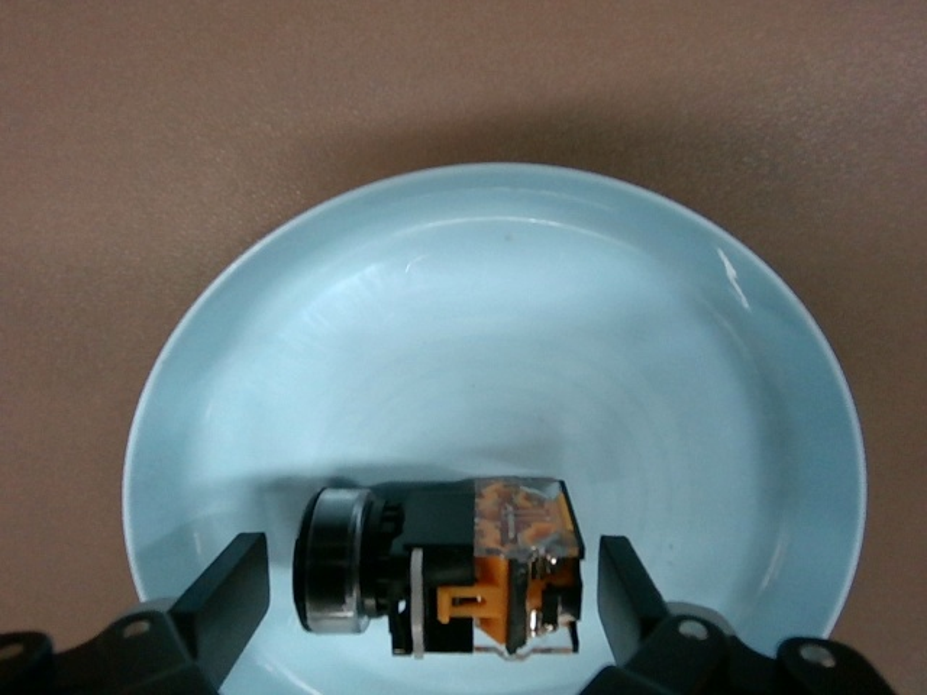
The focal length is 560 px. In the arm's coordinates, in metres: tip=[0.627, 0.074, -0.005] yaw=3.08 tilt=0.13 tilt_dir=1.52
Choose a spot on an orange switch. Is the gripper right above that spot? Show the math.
Orange switch: pixel (464, 572)
Where the gripper would land: (432, 565)
Offset right in the picture: about 0.010 m
Offset up in the picture: about 0.021 m
Picture right, in the arm's axes = (cos(yaw), sin(yaw)) = (cos(3.08), sin(3.08)) = (-0.998, 0.062)
Picture up, in the arm's axes = (-sin(yaw), cos(yaw)) = (-0.062, -0.998)
Move = offset right * picture right + offset up * picture up = 0.010 * (-0.998, 0.062) + 0.021 * (-0.062, -0.998) = (-0.011, -0.020) m
Goal = tip + move = (0.627, 0.074) + (-0.011, -0.020) = (0.616, 0.054) m
Length of the move = sqrt((-0.011)^2 + (-0.020)^2) = 0.023 m
Lined up (within 0.02 m)? 0.023 >= 0.02, so no
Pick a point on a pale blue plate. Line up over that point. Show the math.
Pale blue plate: pixel (493, 290)
Where the gripper would land: (432, 565)
Offset right in the picture: about 0.018 m
Offset up in the picture: about 0.081 m
Picture right, in the arm's axes = (cos(yaw), sin(yaw)) = (cos(3.08), sin(3.08)) = (-0.998, 0.062)
Picture up, in the arm's axes = (-sin(yaw), cos(yaw)) = (-0.062, -0.998)
Move = offset right * picture right + offset up * picture up = 0.018 * (-0.998, 0.062) + 0.081 * (-0.062, -0.998) = (-0.023, -0.080) m
Goal = tip + move = (0.627, 0.074) + (-0.023, -0.080) = (0.604, -0.006) m
Length of the move = sqrt((-0.023)^2 + (-0.080)^2) = 0.083 m
Lined up to begin with (within 0.02 m)? 0.083 >= 0.02, so no
